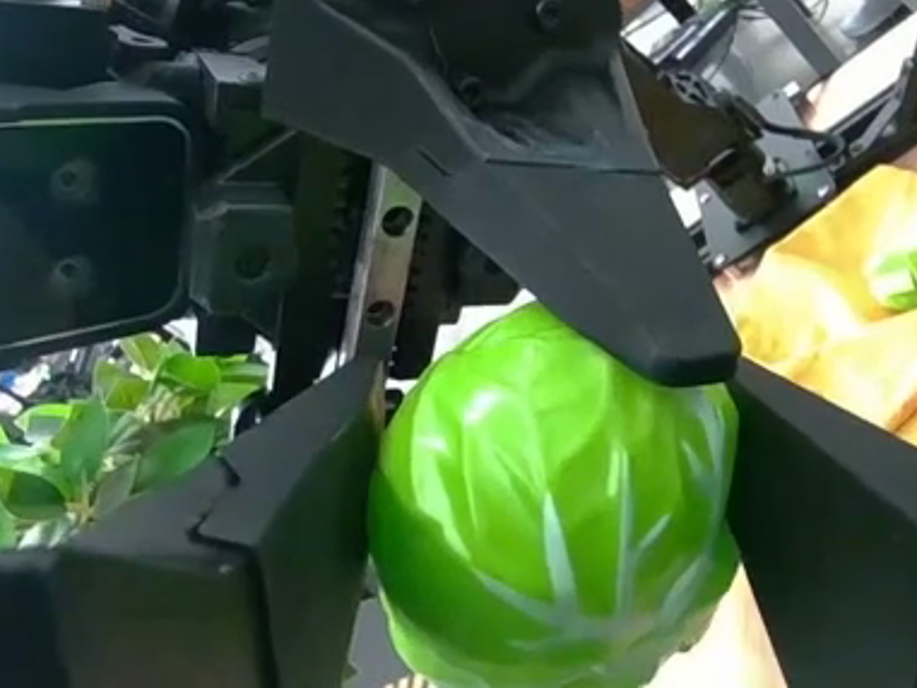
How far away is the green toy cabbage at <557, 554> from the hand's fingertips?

about 1.3 in

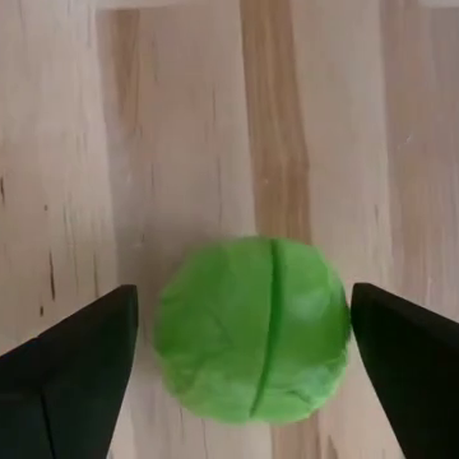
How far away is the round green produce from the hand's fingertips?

about 0.7 in

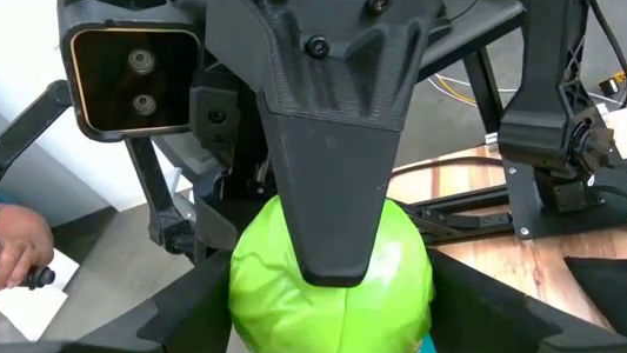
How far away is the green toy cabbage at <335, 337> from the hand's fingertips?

about 1.1 in

